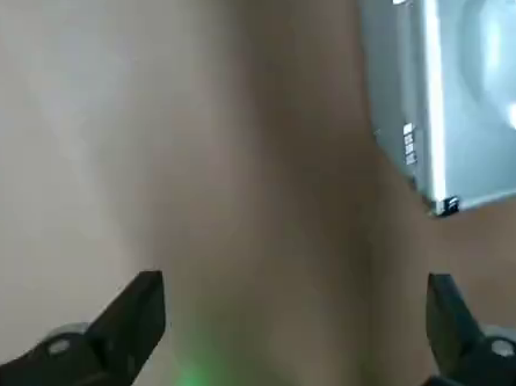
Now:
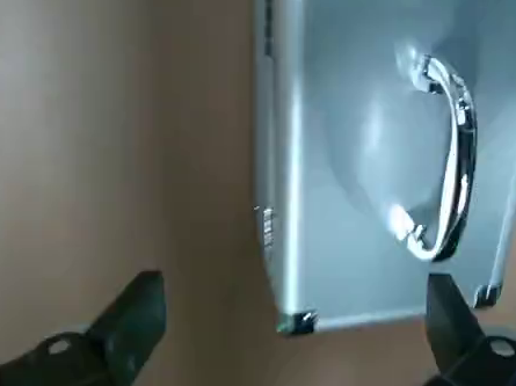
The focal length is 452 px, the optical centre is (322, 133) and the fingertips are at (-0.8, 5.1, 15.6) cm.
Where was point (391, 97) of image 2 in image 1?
[504, 17]
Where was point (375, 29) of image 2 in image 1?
out of view
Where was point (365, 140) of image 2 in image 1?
[487, 56]
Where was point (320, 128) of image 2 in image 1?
[452, 52]
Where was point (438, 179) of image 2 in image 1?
out of view
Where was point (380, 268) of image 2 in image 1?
[505, 154]
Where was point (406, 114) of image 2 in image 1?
out of view
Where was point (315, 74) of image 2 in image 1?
[446, 10]
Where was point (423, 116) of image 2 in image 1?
out of view
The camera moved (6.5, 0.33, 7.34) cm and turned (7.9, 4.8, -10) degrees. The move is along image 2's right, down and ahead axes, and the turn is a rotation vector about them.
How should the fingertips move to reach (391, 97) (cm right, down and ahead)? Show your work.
Match in image 1: (504, 17)
Lens distortion: small
Corrected for the turn = (504, 17) rotated by (-7.9, -4.8, 10) degrees = (469, 112)
Shift in x = 469 - 391 = 78 px
Pixels from centre = 469 - 322 = 147 px
Depth = (focal length × move right - pixels from centre × move ahead) / shift = (452 × 6.5 - 147 × 7.34) / 78 = (2938 - 1078.98) / 78 = 1859.02 / 78 = 23.8 cm
Right of the camera = (x - centre x) × depth / focal length = (391 - 322) × 23.8 / 452 = 3.6 cm
Down from the camera = (y - centre y) × depth / focal length = (97 - 133) × 23.8 / 452 = -1.9 cm
From the fingertips = (right, down, depth) - fingertips = (3.6, -1.9, 23.8) - (-0.8, 5.1, 15.6) = (4.4, -7.0, 8.2) cm
Between the fingers? no
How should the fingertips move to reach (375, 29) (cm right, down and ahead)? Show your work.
Match in image 1: out of view, so can't triangulate
Estimated depth ≈ 21.6 cm
Right of the camera = (x - centre x) × depth / focal length = (375 - 322) × 21.6 / 452 = 2.5 cm
Down from the camera = (y - centre y) × depth / focal length = (29 - 133) × 21.6 / 452 = -5.0 cm
From the fingertips = (right, down, depth) - fingertips = (2.5, -5.0, 21.6) - (-0.8, 5.1, 15.6) = (3.3, -10.1, 6.0) cm
Between the fingers? no
